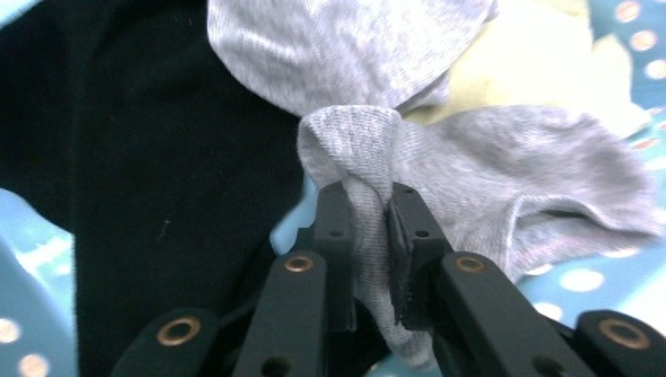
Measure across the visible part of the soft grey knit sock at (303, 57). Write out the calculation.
True size ≈ 8.0 cm
Edges: (220, 57), (457, 57)
Apparent size = 457 - 220 = 237 px
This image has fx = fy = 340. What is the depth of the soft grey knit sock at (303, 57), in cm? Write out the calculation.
Distance = focal length · true size / apparent size = 340 · 8.0 / 237 = 11.5 cm
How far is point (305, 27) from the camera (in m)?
0.103
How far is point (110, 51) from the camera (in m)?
0.115
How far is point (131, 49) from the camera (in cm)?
11.7
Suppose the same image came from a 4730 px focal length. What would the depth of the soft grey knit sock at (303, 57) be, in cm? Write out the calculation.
Distance = focal length · true size / apparent size = 4730 · 8.0 / 237 = 159.7 cm
